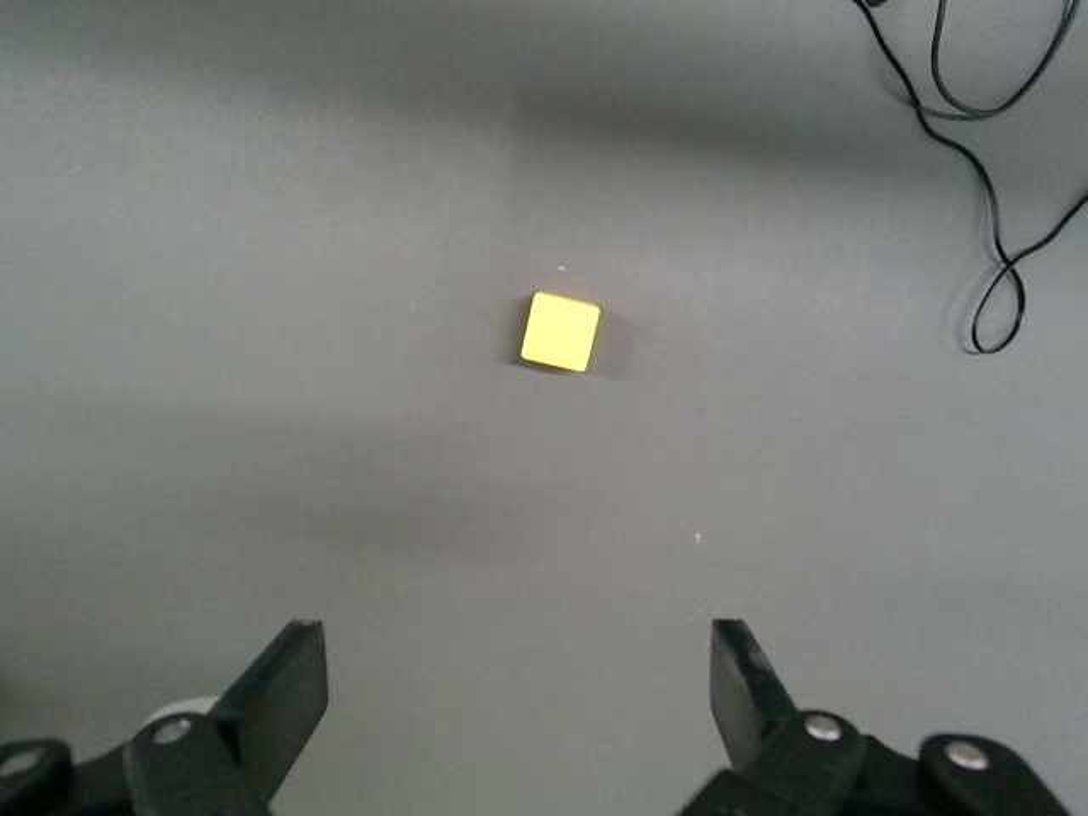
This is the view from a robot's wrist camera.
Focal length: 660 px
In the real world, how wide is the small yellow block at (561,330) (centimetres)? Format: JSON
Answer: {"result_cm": 5}
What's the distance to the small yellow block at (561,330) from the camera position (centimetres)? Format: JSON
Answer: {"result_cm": 49}
